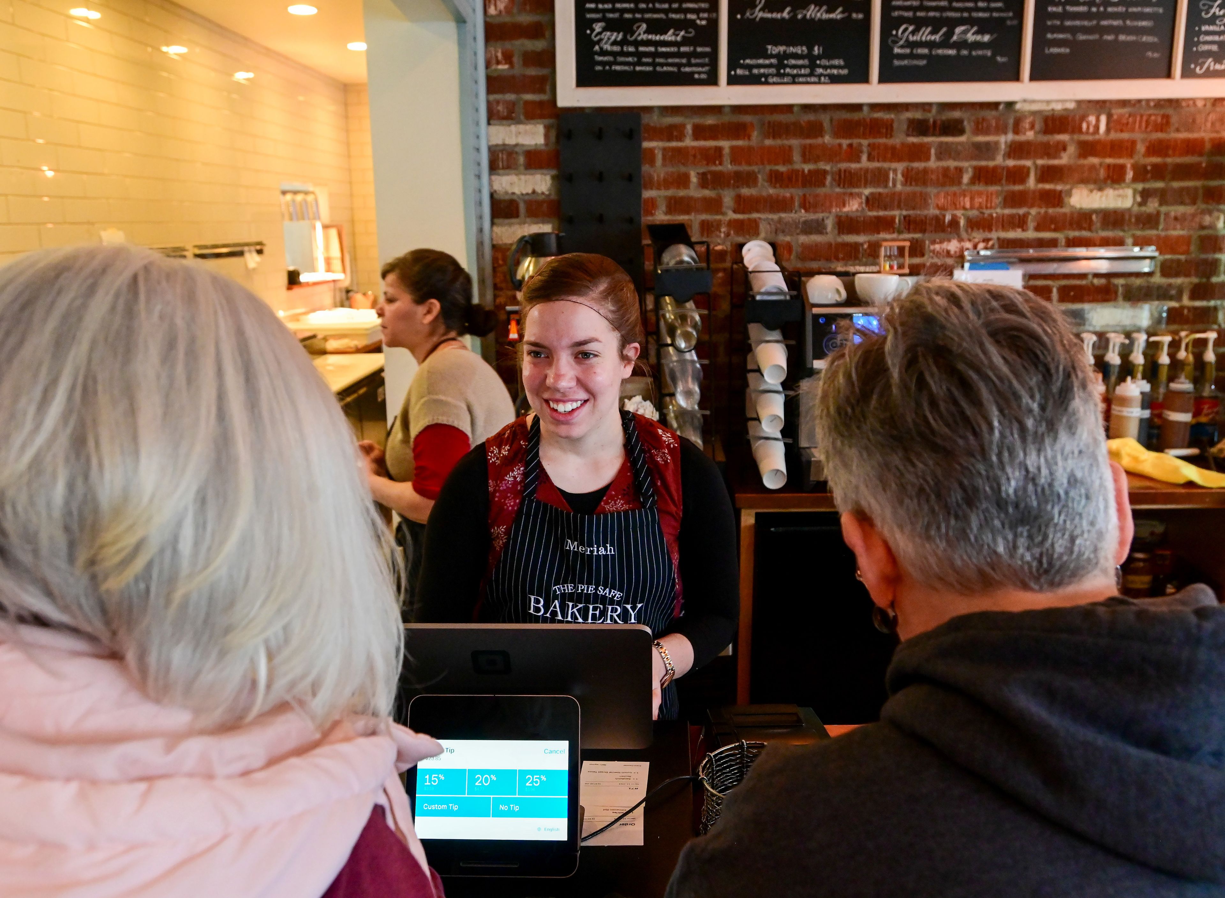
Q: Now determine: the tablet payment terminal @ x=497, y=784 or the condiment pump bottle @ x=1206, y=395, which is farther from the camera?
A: Between the tablet payment terminal @ x=497, y=784 and the condiment pump bottle @ x=1206, y=395, the greater distance from the camera belongs to the condiment pump bottle.
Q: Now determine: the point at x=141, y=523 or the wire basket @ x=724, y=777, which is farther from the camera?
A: Between the point at x=141, y=523 and the wire basket @ x=724, y=777, the greater distance from the camera belongs to the wire basket @ x=724, y=777.
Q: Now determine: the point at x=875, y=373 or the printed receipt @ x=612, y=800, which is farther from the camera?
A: Between the point at x=875, y=373 and the printed receipt @ x=612, y=800, the greater distance from the camera belongs to the printed receipt @ x=612, y=800.
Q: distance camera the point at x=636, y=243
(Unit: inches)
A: The distance between the lens and the point at x=636, y=243 is 135.3 inches.
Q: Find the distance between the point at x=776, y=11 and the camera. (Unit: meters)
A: The point at x=776, y=11 lies at roughly 3.313 meters from the camera.
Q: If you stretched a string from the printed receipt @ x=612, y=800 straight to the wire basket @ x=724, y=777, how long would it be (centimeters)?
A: The Euclidean distance from the printed receipt @ x=612, y=800 to the wire basket @ x=724, y=777 measures 16.7 centimeters.
